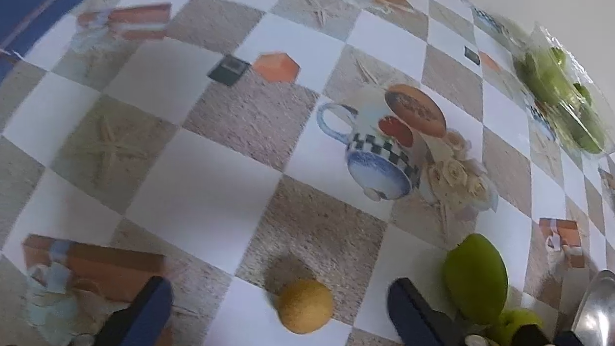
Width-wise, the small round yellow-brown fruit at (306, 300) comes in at 2.5 centimeters.
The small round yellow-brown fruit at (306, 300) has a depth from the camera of 12.4 centimeters.
